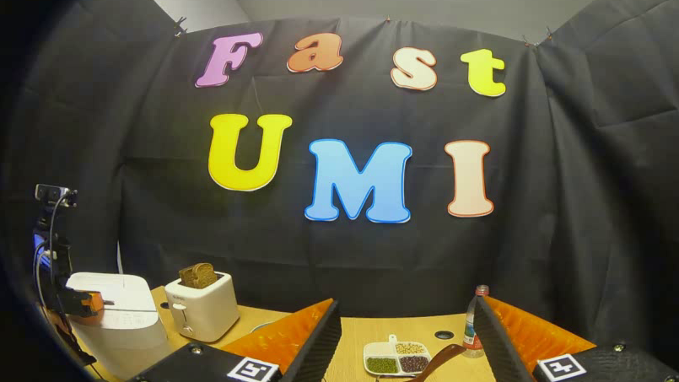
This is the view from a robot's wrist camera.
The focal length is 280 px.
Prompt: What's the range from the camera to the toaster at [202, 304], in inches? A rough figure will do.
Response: Roughly 21 in from the viewpoint.

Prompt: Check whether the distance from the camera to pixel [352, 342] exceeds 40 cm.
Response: Yes.

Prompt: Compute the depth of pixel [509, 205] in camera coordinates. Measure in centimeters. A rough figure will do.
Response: Somewhere near 84 cm.

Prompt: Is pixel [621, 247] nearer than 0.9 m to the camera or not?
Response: Yes.

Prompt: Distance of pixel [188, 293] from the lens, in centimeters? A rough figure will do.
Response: 53 cm, roughly.

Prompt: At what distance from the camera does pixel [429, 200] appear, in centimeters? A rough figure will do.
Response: About 87 cm from the camera.

